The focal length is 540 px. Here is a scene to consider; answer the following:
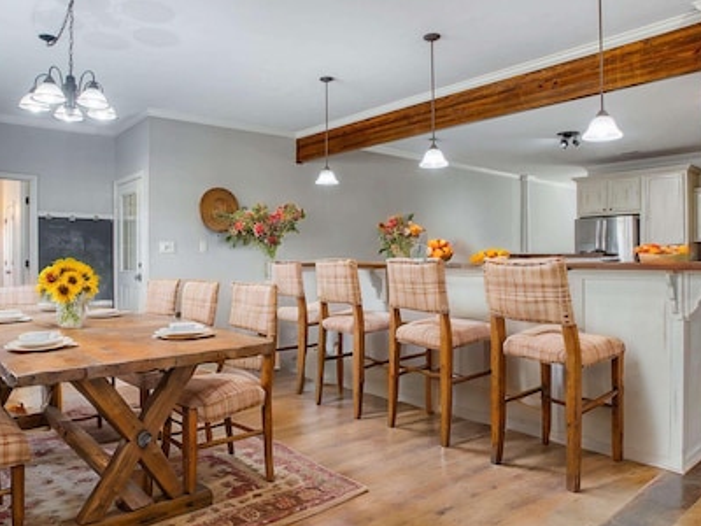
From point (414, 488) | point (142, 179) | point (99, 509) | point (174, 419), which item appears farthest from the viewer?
point (142, 179)

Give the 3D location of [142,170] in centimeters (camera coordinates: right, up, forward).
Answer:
(-204, 90, 522)

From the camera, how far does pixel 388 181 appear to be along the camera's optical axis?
7189 mm

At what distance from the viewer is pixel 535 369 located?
10.5 ft

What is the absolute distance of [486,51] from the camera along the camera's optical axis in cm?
393

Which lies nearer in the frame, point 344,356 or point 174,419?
point 174,419

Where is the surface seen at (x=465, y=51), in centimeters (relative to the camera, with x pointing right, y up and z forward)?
(80, 148, 392)

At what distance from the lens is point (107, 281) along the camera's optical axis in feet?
19.4

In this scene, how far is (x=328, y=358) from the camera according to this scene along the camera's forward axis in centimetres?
422

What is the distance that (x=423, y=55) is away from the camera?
3.97m

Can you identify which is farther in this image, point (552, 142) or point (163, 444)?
point (552, 142)

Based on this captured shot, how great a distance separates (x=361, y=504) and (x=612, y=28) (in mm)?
3216

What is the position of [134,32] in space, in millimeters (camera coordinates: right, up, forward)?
(-1388, 1470, 3418)

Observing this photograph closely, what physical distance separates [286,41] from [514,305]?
7.59 ft

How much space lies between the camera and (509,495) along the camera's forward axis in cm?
242

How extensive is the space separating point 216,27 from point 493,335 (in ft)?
8.16

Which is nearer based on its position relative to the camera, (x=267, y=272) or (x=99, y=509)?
(x=99, y=509)

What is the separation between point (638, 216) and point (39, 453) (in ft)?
24.2

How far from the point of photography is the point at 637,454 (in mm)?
2830

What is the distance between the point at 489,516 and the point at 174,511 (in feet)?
4.17

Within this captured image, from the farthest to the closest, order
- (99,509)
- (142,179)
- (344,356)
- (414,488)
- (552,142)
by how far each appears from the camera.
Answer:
1. (552,142)
2. (142,179)
3. (344,356)
4. (414,488)
5. (99,509)

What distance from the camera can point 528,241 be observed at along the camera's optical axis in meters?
9.44

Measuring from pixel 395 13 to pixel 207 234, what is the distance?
3.05m
